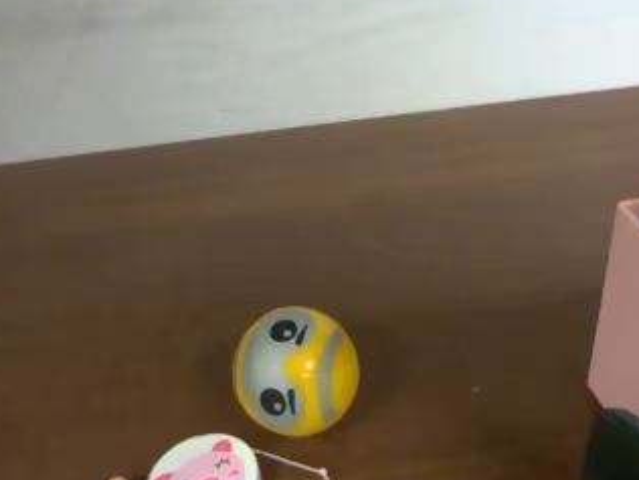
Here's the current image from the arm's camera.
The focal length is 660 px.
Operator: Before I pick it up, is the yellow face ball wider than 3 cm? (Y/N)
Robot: Y
